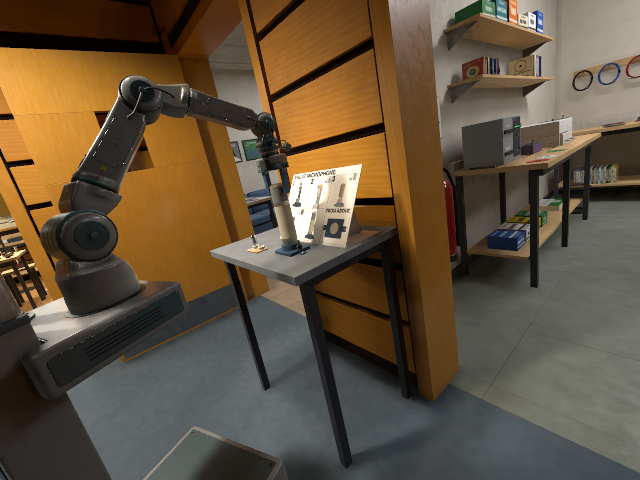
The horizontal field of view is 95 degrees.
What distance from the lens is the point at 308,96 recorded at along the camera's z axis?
4.272ft

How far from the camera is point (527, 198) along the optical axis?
345.5 centimetres

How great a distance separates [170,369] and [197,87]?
6.871ft

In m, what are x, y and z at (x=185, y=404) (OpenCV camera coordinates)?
(-0.738, 0.902, 1.601)

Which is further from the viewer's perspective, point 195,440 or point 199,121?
point 199,121

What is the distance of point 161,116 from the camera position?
2.109m

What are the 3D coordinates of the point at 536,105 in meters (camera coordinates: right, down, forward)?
(2.514, -1.562, 3.389)

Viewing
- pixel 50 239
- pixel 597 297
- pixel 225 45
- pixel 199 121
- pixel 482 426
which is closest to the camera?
pixel 50 239

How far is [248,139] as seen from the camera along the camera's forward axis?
538.1 centimetres

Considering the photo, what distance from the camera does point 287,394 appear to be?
152.5 centimetres

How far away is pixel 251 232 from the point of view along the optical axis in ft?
8.857

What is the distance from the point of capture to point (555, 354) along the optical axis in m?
1.432

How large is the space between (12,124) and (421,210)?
2.487 meters

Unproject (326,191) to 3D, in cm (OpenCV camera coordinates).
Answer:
(2.5, -19.0, 114.4)

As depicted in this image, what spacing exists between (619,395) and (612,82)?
393.4 cm

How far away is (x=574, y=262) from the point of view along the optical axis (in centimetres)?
224.2

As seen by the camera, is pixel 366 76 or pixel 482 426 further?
pixel 482 426

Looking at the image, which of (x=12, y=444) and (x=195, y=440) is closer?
(x=12, y=444)

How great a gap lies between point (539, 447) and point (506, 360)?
457 millimetres

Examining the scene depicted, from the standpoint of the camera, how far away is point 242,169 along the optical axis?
535.4 centimetres

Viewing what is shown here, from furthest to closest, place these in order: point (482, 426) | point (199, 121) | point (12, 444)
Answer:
point (199, 121) → point (482, 426) → point (12, 444)

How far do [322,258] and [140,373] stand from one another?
70.26 inches

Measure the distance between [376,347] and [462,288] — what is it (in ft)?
3.472
